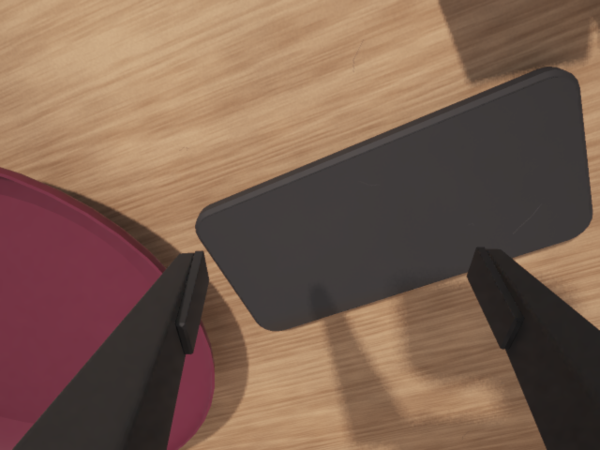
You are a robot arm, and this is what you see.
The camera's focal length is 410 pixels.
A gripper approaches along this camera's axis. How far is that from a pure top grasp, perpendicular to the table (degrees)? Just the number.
31
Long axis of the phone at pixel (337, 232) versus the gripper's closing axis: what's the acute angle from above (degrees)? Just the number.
24
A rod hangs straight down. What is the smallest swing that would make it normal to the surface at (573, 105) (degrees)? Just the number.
2
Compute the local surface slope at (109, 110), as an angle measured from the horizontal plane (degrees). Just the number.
0
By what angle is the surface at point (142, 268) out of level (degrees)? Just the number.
22
